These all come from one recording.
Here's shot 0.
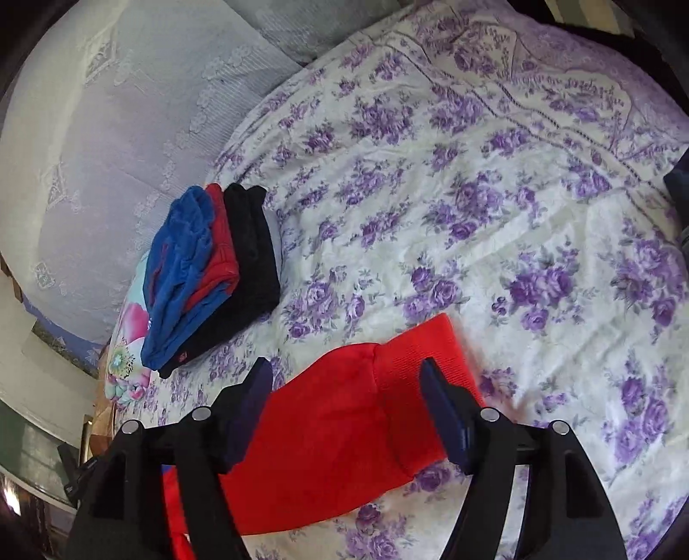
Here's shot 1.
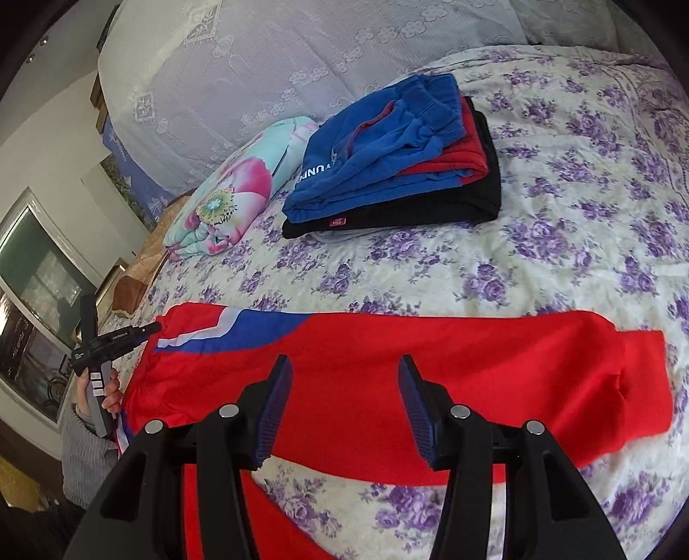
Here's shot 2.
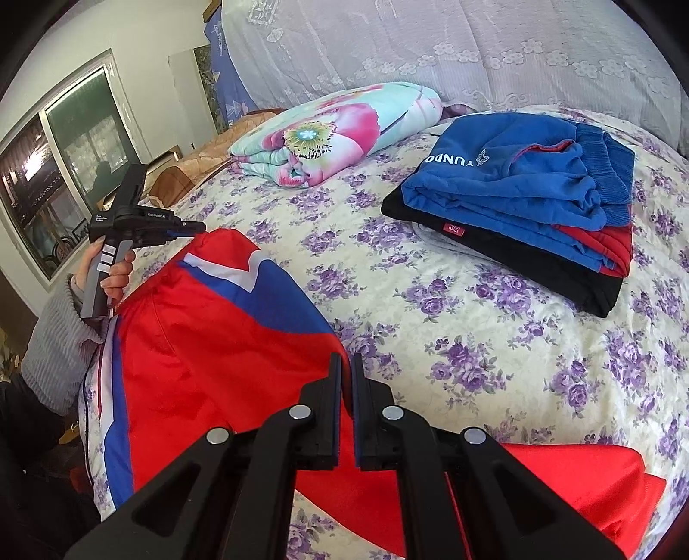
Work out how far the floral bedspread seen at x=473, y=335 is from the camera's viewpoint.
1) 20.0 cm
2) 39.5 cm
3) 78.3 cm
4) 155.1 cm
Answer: 1
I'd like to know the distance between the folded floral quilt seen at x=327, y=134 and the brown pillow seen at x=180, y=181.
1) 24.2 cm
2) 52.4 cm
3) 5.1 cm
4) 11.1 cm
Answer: 2
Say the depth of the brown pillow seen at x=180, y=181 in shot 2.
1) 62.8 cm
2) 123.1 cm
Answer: 1
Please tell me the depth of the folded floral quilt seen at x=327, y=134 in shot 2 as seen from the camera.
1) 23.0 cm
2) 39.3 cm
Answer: 2
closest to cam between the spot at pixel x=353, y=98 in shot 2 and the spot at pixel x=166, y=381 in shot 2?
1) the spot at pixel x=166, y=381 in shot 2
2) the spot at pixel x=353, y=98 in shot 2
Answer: 1
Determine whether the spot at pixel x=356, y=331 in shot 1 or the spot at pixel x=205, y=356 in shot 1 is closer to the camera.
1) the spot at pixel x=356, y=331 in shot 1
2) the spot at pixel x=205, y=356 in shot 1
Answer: 1
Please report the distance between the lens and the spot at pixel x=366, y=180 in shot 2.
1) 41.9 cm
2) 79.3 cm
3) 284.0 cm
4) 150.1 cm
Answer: 1
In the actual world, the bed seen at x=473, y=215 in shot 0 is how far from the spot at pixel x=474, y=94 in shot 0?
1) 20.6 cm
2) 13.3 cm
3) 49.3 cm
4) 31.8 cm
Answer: 1
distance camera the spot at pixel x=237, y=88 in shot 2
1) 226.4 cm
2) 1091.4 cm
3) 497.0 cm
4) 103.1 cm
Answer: 4
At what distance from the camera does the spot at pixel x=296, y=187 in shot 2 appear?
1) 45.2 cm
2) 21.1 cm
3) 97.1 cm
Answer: 1
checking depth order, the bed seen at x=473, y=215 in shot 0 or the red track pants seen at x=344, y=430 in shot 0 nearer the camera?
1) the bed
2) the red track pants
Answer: 2
